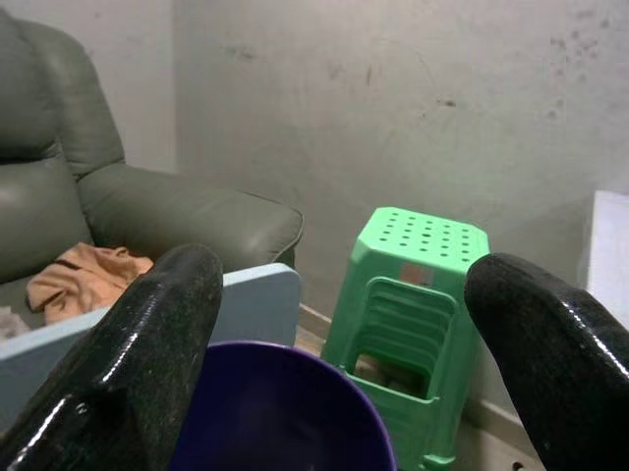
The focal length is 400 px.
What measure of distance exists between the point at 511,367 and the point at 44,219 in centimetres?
102.1

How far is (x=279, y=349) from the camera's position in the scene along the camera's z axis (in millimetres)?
482

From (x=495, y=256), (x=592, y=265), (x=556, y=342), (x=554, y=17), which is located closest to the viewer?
(x=556, y=342)

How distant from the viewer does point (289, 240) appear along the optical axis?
0.85m

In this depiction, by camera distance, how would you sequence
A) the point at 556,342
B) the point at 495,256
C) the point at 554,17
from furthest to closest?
the point at 554,17
the point at 495,256
the point at 556,342

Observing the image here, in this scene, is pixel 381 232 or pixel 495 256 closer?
pixel 495 256

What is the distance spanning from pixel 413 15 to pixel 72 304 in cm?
97.0

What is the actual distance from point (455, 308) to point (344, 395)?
0.40 meters

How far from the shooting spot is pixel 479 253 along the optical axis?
0.81 metres

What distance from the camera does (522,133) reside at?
34.98 inches

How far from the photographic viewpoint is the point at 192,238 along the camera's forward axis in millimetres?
840

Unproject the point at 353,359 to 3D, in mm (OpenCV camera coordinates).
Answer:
(74, 267, 860)

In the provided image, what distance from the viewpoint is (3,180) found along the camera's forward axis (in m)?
0.84

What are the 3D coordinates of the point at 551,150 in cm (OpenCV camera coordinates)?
(50.9, -18.7, 87.0)

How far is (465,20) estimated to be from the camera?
0.89 metres

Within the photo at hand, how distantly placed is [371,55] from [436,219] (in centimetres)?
45.4

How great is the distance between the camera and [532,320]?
0.249 feet

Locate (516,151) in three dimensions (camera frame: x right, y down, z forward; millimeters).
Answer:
(448, -191, 902)

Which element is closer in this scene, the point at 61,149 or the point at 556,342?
the point at 556,342

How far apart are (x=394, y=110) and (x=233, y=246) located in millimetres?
545

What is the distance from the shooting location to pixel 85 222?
955 mm

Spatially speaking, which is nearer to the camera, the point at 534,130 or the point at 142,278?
the point at 142,278

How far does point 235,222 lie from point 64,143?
0.48 m
